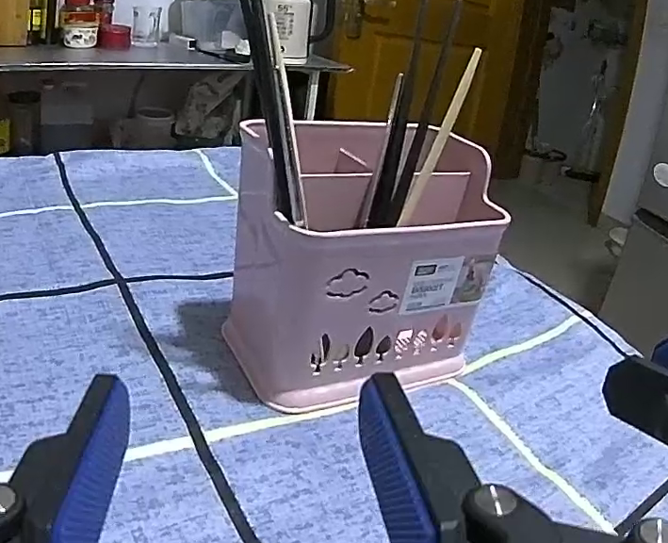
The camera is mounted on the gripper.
**Question:** Which one is farther, camera-wise: the point at <426, 50> or the point at <25, 84>?
**Answer:** the point at <426, 50>

**Question:** Give me the direct distance from the point at <183, 16> to the point at <25, 84>. I need it in centimetres.
**Answer:** 50 cm

**Question:** Guess how far the point at <432, 222> is from the lens. I need it in centimetres.
**Answer:** 37 cm

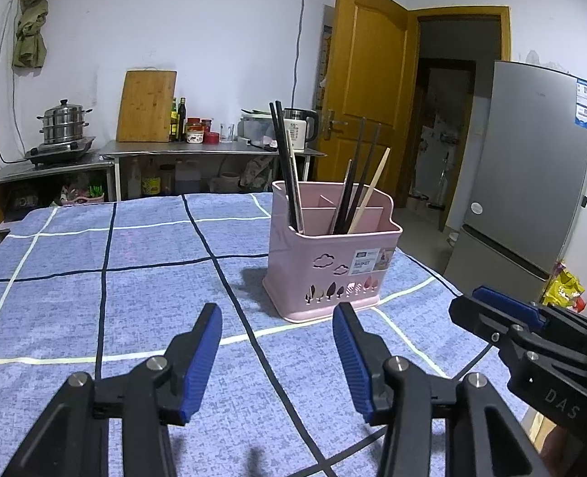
**Question:** Which one is farther, camera-wise: the point at <327, 475> or the point at <408, 90>?
**Answer:** the point at <408, 90>

**Question:** Give me the direct distance from the point at <386, 328> to the point at <107, 148>. I need it in centimetres.
**Answer:** 138 cm

**Question:** Guess how far the point at <274, 375> is from the lens. I need it in centimetres.
**Answer:** 24 cm

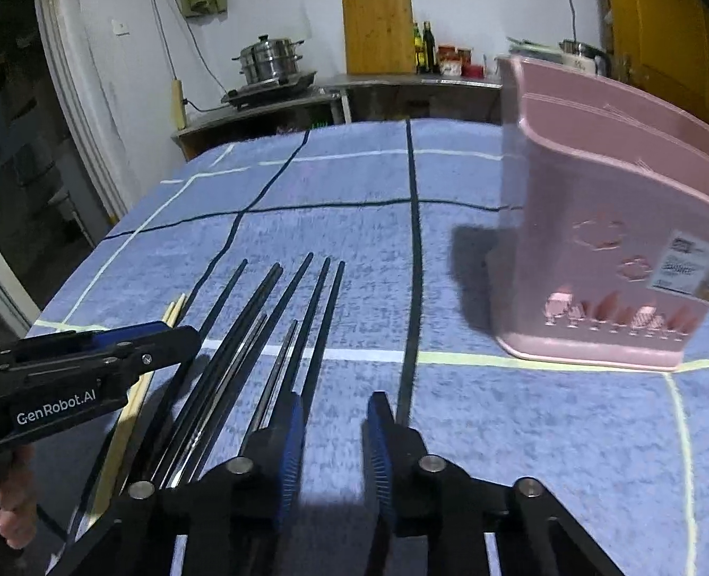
**Question:** Which one is farther, camera-wise: the point at <495, 194> or the point at <113, 207>?
**Answer:** the point at <113, 207>

**Question:** Give me the direct distance from the point at <113, 207> to the point at <362, 50>. I need it in centimetres.
**Answer:** 128 cm

**Question:** Guess how far the point at <342, 157> is from the lens. I need it in centimetres.
**Answer:** 40 cm

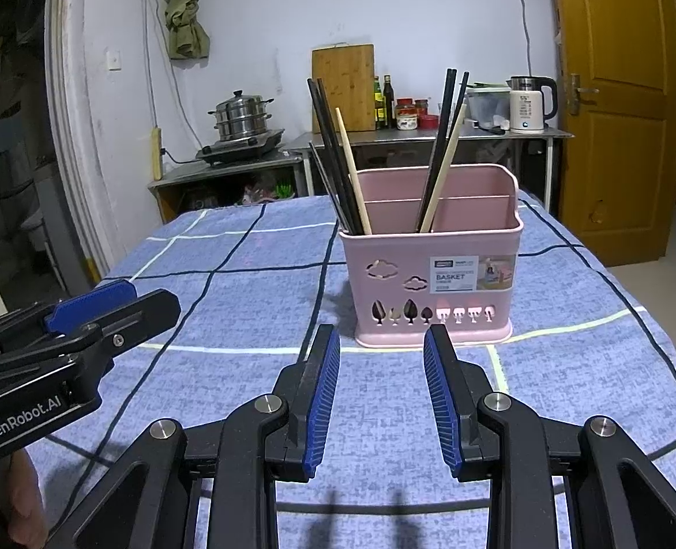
**Question:** Which one is farther, camera-wise: the point at <375, 56> or the point at <486, 309>?
**Answer:** the point at <375, 56>

**Question:** Give me the direct distance from the point at <196, 330> to the point at <441, 519>. I need it in centimetres.
**Answer:** 31 cm

**Question:** Guess how far the point at <196, 330> is from the lens. I need it in centimetres.
**Answer:** 38 cm

